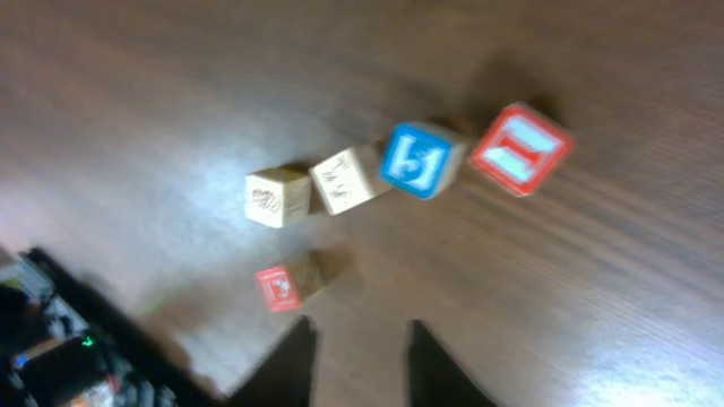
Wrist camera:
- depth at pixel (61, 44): 0.358 m
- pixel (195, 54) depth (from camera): 0.276 m
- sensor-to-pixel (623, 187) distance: 0.168 m
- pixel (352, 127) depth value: 0.227 m
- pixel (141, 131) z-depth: 0.330 m
